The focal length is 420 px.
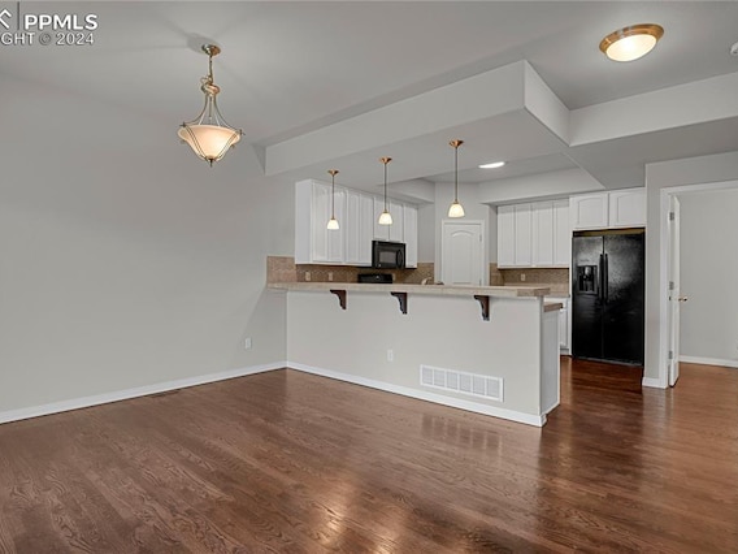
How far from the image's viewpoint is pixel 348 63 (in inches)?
119

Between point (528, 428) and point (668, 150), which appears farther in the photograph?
point (668, 150)

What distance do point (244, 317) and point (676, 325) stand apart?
4898 millimetres

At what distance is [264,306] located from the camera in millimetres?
5080

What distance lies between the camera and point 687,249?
5.93 meters

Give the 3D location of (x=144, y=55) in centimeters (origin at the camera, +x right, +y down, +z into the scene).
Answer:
(-158, -156, 288)

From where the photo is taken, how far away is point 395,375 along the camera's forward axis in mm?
4199

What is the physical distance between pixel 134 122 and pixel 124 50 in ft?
3.94

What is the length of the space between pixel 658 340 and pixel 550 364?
1.77 meters

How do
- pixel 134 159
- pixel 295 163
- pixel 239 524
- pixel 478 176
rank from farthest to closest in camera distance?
pixel 478 176, pixel 295 163, pixel 134 159, pixel 239 524

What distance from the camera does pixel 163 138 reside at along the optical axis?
13.4ft

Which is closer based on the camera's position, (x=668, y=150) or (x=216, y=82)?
(x=216, y=82)

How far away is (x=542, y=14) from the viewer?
2489mm

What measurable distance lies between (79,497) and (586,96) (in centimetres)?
452

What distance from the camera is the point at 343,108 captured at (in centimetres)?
381

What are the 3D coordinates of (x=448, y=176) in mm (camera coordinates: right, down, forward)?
(1220, -1548, 6487)

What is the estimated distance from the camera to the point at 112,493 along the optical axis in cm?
218

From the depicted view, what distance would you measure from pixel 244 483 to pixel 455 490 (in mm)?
1158

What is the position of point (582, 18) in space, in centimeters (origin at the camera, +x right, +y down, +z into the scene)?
(126, -152, 253)

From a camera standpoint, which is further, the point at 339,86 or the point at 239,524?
the point at 339,86

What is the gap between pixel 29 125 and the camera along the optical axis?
3.27 m

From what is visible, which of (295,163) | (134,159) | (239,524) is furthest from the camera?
(295,163)

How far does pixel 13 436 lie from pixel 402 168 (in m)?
4.17
